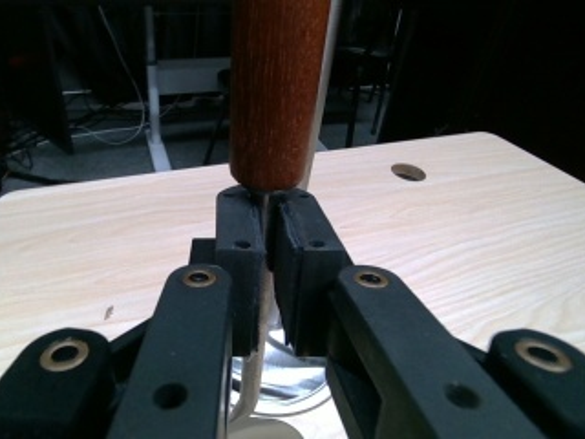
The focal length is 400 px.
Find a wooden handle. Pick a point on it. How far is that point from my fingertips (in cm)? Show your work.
Where the fingertips would meet: pixel (271, 226), depth ≈ 11.2 cm
Wooden handle: pixel (280, 26), depth ≈ 8.0 cm
Ahead = object depth - fingertip depth = 8.0 - 11.2 = -3.2 cm
Right of the fingertips ≈ -0.1 cm
Down from the fingertips ≈ -4.1 cm
Distance = √(ahead² + right² + down²) = √((-3.2)² + (-0.1)² + (-4.1)²) = 5.2 cm
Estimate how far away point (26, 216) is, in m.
0.454
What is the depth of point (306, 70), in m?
0.086
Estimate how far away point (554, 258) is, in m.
0.453
